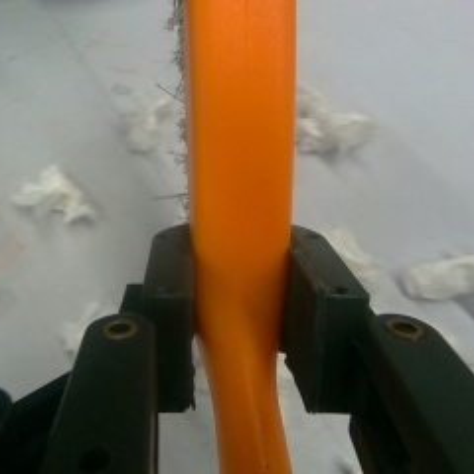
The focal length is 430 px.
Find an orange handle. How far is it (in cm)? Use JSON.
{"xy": [239, 30], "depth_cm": 8.2}
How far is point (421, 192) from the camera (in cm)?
22.7
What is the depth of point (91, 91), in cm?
28.3
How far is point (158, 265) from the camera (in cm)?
8.8
